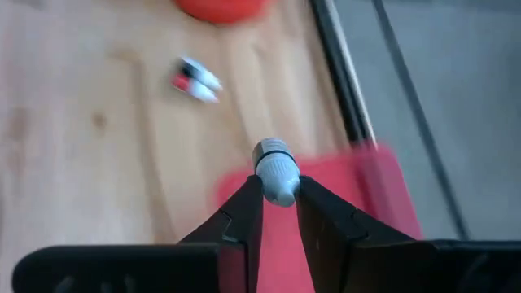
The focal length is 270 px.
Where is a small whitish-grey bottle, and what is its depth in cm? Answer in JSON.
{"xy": [275, 166], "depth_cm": 10.4}
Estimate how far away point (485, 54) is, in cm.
189.1
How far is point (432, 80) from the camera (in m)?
1.68
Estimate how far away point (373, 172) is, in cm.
29.7
